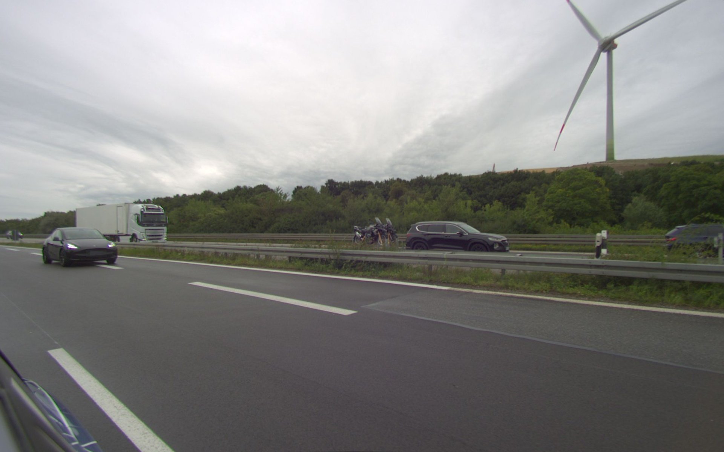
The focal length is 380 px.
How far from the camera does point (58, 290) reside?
9630 mm

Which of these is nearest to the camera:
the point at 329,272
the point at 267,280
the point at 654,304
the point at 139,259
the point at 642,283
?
the point at 654,304

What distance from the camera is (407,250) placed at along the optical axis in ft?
39.1

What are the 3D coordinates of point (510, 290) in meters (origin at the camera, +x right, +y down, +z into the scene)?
(3.39, 1.40, 8.28)

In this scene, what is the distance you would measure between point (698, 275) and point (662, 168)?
82185 millimetres

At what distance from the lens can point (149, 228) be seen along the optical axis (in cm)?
3688

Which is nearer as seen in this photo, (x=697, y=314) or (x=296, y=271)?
(x=697, y=314)

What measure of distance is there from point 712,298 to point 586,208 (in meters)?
54.8

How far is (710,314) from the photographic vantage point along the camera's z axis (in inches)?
231

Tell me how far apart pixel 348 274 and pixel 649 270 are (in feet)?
23.6

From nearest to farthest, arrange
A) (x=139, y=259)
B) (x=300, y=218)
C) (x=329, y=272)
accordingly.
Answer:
(x=329, y=272), (x=139, y=259), (x=300, y=218)

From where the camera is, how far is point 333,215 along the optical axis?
3889 centimetres

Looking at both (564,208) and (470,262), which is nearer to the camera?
(470,262)

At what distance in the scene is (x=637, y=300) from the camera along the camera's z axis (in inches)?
273

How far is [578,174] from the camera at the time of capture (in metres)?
57.3

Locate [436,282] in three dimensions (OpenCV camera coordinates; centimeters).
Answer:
(202, 142, 952)

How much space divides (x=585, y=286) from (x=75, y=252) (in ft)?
65.3

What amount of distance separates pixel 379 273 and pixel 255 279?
140 inches

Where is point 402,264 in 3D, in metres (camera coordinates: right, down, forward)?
(1.39, 1.18, 11.28)

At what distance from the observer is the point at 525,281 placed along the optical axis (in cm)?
866

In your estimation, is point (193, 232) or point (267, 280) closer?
point (267, 280)

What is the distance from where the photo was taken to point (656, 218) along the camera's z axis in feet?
165

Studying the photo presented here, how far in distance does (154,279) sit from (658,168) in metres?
87.0
